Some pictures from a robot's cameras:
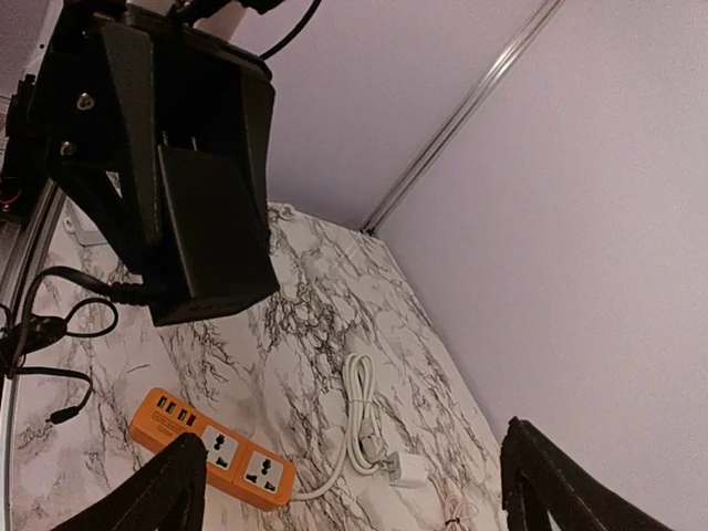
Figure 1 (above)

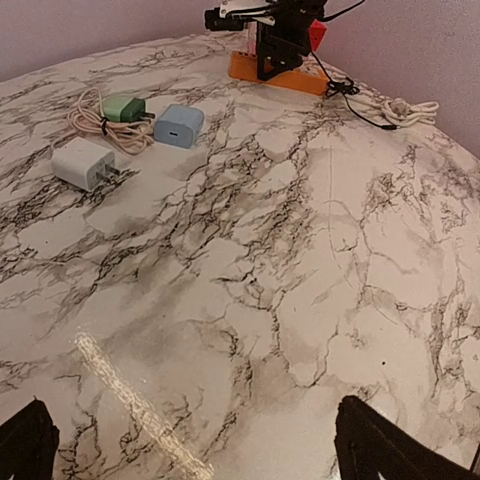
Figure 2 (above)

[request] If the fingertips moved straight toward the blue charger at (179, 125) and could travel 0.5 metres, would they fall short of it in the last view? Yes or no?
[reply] no
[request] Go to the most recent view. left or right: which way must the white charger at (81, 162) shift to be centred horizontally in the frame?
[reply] right
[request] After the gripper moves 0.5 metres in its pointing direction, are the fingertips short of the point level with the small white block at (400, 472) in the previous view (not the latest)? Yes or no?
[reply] no
